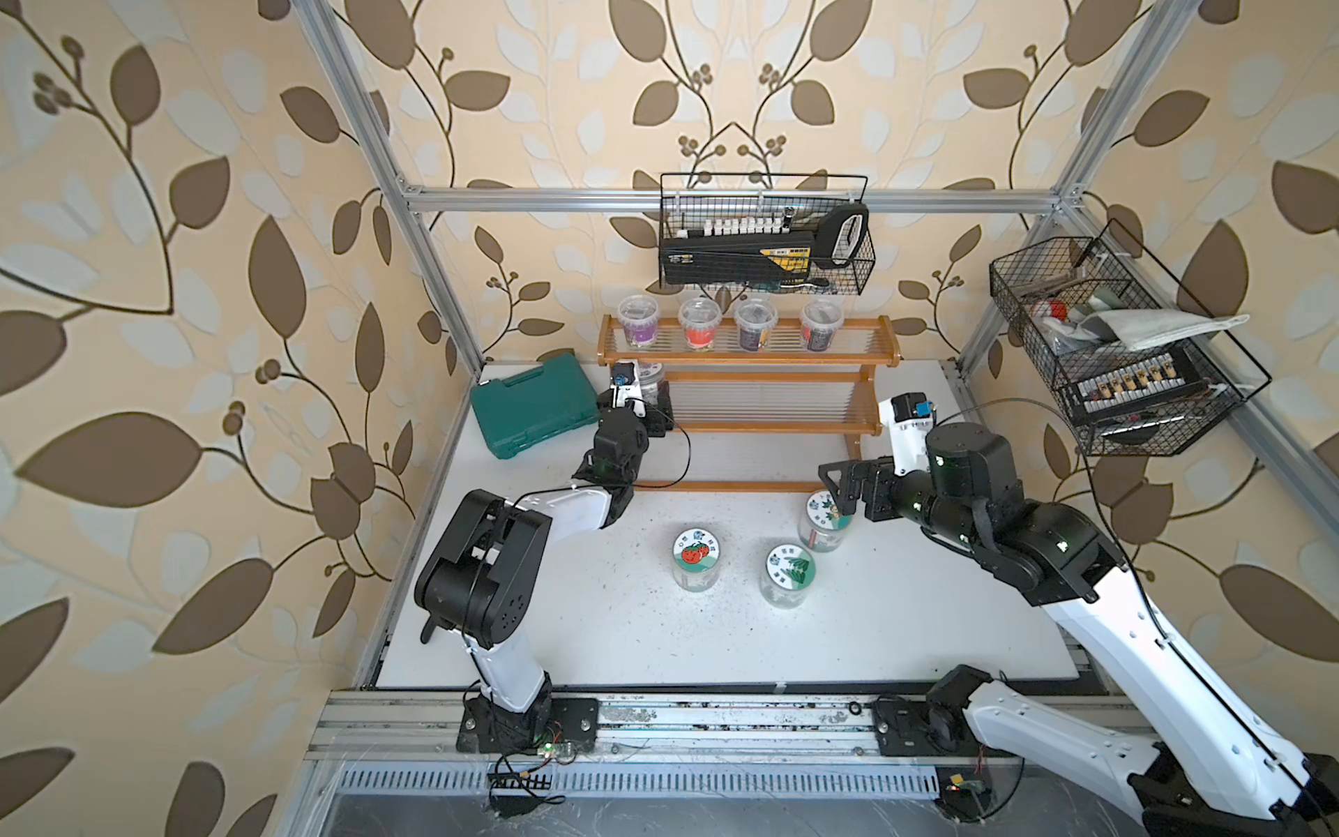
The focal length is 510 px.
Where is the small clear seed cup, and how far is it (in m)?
(756, 317), 0.819 m
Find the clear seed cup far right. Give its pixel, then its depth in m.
(821, 319), 0.811 m
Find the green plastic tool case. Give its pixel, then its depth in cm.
(519, 413), 110.2 cm
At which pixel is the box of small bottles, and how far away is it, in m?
(1139, 383), 0.679 m
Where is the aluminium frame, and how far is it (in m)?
(396, 201), 0.923 m
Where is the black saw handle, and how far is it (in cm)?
(828, 227), 85.6 cm
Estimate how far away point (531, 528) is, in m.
0.50
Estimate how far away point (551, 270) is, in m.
1.07
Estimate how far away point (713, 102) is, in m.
0.82
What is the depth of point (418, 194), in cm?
92.1
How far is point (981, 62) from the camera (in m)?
0.78
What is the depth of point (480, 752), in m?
0.73
